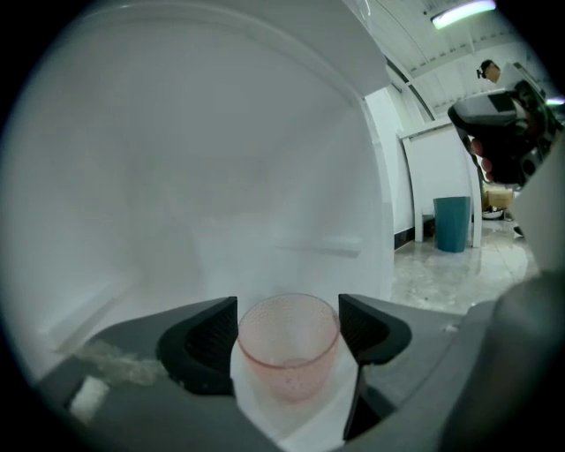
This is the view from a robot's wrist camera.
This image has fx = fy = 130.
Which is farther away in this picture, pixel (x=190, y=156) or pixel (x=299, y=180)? Pixel (x=299, y=180)
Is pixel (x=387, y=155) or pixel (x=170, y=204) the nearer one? Pixel (x=170, y=204)
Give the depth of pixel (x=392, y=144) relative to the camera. Approx. 0.62 m
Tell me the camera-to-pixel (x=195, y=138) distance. Approx. 0.28 m
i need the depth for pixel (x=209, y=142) Approx. 0.29 m
